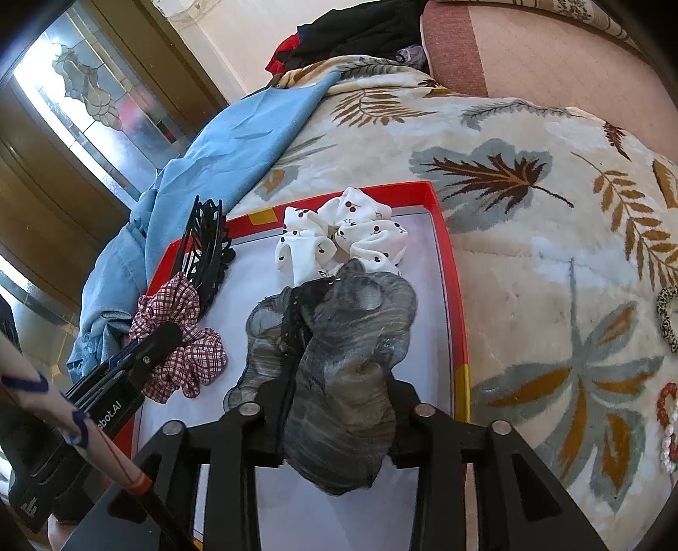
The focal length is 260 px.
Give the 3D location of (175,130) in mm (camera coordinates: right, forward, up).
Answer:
(-603, 710, 616)

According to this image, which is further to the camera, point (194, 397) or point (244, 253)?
point (244, 253)

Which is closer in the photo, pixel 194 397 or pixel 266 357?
pixel 266 357

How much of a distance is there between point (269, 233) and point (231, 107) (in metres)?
0.483

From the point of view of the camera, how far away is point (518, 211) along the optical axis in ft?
0.494

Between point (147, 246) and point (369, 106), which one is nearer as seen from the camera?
point (147, 246)

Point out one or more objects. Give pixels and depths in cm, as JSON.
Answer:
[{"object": "red-rimmed shallow box", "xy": [449, 254], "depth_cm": 12.9}, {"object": "grey sheer scrunchie", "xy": [339, 360], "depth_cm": 8.1}]

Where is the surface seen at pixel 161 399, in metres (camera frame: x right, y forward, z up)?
(-0.125, 0.147, -0.077)

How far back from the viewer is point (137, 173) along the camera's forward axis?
0.661m

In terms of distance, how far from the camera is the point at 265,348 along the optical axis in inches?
4.33

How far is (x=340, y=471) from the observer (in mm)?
66

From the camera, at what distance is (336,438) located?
0.230 ft

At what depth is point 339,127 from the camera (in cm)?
30.2

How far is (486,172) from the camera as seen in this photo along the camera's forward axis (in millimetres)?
181

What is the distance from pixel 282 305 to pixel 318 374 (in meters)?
0.042

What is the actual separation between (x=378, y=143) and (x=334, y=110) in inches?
5.62

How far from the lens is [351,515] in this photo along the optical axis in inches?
3.84

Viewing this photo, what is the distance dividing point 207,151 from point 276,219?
1.229ft
